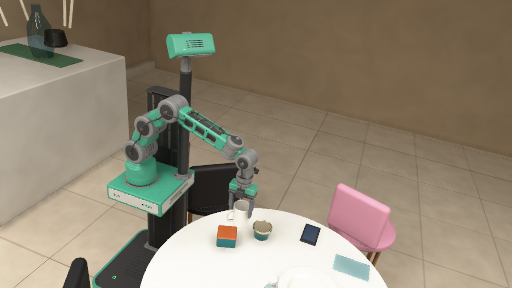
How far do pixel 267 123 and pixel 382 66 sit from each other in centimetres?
166.8

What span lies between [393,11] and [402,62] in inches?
25.03

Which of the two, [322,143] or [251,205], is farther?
[322,143]

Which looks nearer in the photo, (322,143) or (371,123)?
(322,143)

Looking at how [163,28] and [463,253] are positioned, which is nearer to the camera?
[463,253]

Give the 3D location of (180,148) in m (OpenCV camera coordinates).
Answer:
(-0.357, 0.021, 1.709)

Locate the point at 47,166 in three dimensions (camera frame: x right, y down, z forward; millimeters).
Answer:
(-1616, 174, 2804)

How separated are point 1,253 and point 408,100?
455.7 cm

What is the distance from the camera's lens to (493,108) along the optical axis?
444.2 centimetres

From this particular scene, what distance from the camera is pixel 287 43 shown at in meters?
4.986

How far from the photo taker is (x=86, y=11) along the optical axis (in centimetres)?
435.3

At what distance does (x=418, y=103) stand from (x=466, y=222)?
1913 mm

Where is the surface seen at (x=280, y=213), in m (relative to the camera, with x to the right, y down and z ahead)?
(0.130, 0.369, 1.923)

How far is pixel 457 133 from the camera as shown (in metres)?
4.709

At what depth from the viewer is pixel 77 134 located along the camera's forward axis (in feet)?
9.891

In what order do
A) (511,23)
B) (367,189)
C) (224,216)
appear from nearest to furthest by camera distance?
(224,216) → (367,189) → (511,23)

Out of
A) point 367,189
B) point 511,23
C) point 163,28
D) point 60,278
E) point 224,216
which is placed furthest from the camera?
point 163,28

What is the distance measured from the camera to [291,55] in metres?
5.037

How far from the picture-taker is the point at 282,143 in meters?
4.175

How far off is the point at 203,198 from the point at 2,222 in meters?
1.522

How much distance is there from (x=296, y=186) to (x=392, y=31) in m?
2.443

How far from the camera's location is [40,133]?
265.8 centimetres

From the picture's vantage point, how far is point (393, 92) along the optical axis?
477.2 cm
